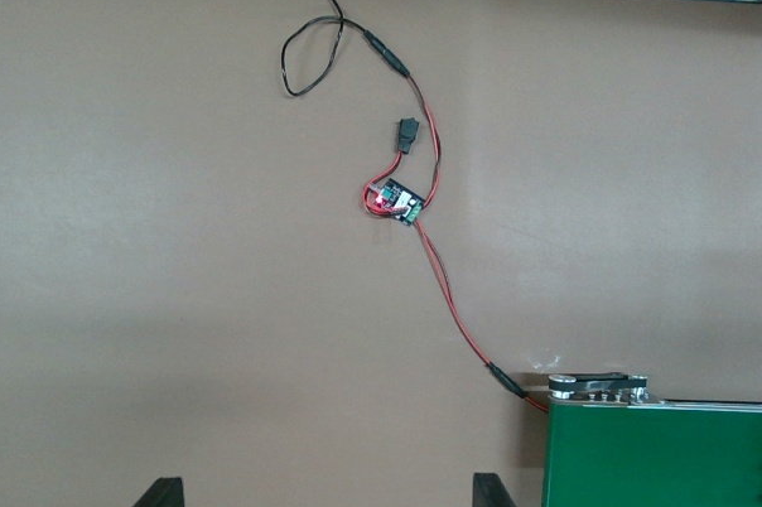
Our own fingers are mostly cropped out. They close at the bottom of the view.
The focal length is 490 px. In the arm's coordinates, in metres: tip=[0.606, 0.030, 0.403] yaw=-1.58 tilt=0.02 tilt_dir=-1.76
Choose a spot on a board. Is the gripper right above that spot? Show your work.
Board: pixel (396, 202)
Spot straight below the gripper: (347, 323)
Gap right in the image ≈ 0.059 m
Gap up in the image ≈ 0.138 m
Image right, in the arm's axes = (cos(yaw), sin(yaw)) = (cos(-1.58), sin(-1.58)) = (-0.009, -1.000)
Image up, in the arm's axes = (-sin(yaw), cos(yaw)) = (1.000, -0.009)
Move = gap right × image right + gap up × image up = 0.059 × (-0.009, -1.000) + 0.138 × (1.000, -0.009) = (0.137, -0.060) m
Target = tip + move = (0.606, 0.030) + (0.137, -0.060) = (0.743, -0.030) m
Length of the move = √(0.137² + (-0.060)²) = 0.150 m
Lined up (within 0.02 m)? 0.150 ≥ 0.02, so no
